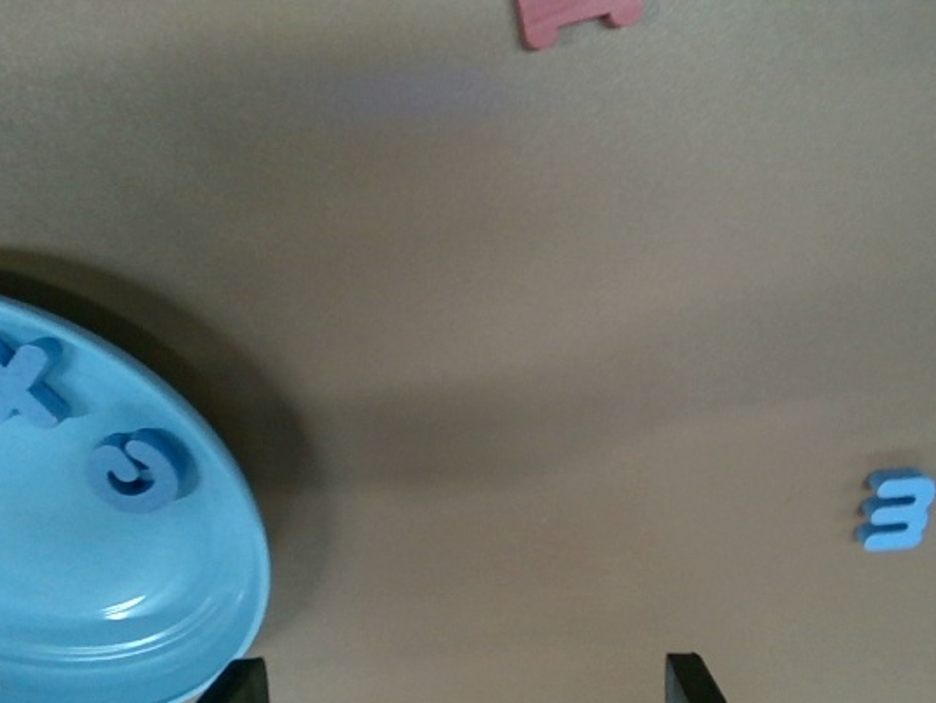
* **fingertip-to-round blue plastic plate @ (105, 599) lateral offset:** left by 6.2 in
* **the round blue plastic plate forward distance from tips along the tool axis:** 4.4 in
